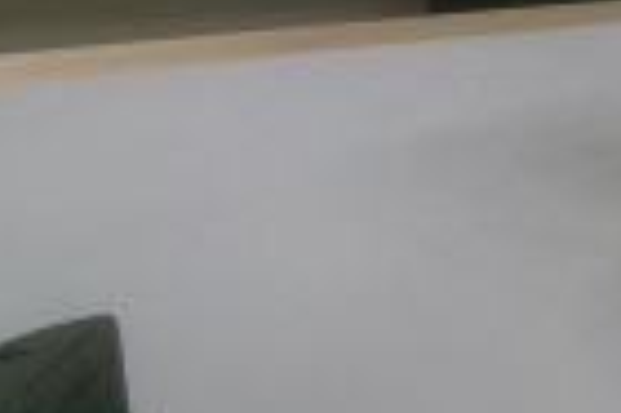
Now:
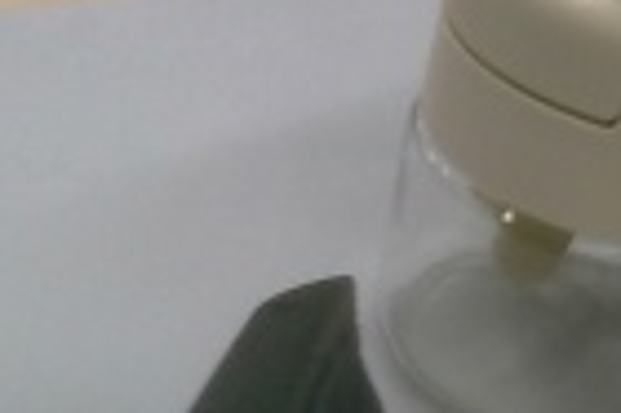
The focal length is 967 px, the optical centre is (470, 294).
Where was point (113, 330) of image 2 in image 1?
[288, 244]
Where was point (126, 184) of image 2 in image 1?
[284, 163]
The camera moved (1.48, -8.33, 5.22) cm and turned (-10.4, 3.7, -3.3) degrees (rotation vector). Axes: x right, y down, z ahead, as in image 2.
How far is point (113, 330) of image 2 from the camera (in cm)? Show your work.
Same point in image 1: (288, 244)
Lens distortion: small
Without the rotation = (288, 244) rotated by (10.4, -3.7, 3.3) degrees = (225, 49)
Disparity in y = 49 − 330 = -281 px
Pixels from centre = 49 − 294 = -245 px
Depth = (focal length × move down − pixels from centre × move ahead) / disparity = (967 × (-8.33) − (-245) × 5.22) / (-281) = (-8055.11 − (-1278.9)) / (-281) = -6776.21 / (-281) = 24.1 cm
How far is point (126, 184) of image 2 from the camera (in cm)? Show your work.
Same point in image 1: (284, 163)
Lens distortion: small
Without the rotation = (284, 163) rotated by (10.4, -3.7, 3.3) degrees = (222, -39)
Disparity in y = -39 − 184 = -223 px
Pixels from centre = -39 − 294 = -333 px
Depth = (focal length × move down − pixels from centre × move ahead) / disparity = (967 × (-8.33) − (-333) × 5.22) / (-223) = (-8055.11 − (-1738.26)) / (-223) = -6316.85 / (-223) = 28.3 cm
